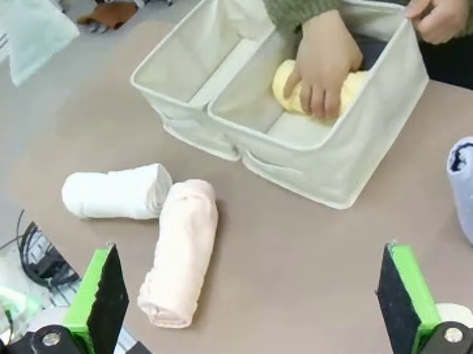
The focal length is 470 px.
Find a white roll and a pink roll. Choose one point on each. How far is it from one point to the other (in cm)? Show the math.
White roll: pixel (133, 192), depth ≈ 76.3 cm
Pink roll: pixel (169, 294), depth ≈ 60.2 cm
Offset across the image ≈ 14.1 cm
Depth offset = 76.3 − 60.2 = 16.1 cm
Total distance = √(offset across the image² + depth offset²) = √(14.1² + 16.1²) = 21.4 cm
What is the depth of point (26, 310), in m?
0.968
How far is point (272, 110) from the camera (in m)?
0.806
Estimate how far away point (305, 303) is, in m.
0.595
